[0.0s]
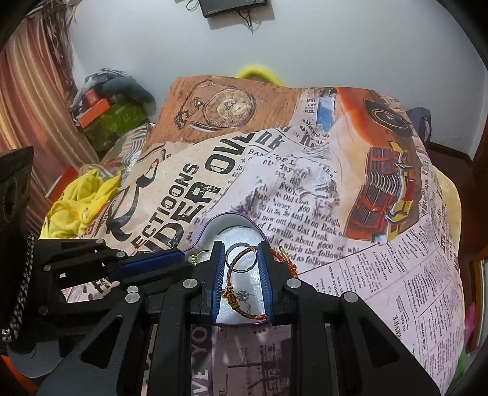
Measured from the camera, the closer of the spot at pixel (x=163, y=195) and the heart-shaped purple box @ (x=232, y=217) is the heart-shaped purple box @ (x=232, y=217).
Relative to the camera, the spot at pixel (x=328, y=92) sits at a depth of 0.49 meters.
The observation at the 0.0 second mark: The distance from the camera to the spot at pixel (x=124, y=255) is 0.11 meters.
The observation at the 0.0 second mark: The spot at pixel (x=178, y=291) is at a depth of 0.07 meters.
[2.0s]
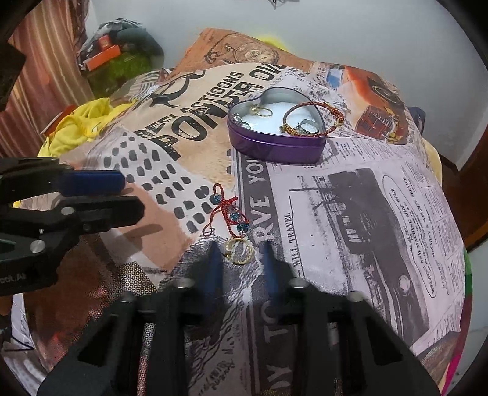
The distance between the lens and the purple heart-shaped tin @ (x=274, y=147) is 0.17 meters.
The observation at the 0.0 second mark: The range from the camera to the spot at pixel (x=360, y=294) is 0.12 meters.
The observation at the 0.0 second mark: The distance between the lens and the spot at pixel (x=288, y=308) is 0.07 meters.
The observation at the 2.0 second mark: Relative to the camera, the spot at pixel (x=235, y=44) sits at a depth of 0.42 meters.
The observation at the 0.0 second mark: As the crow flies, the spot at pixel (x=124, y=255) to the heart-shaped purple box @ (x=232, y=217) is 0.10 meters.
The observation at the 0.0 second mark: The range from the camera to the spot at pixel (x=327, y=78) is 0.90 meters.
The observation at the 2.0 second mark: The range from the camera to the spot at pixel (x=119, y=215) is 0.09 meters.
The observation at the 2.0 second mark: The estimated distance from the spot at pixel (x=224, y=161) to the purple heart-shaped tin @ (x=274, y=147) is 0.05 meters.
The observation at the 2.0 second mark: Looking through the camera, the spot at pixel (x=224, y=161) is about 0.18 meters away.
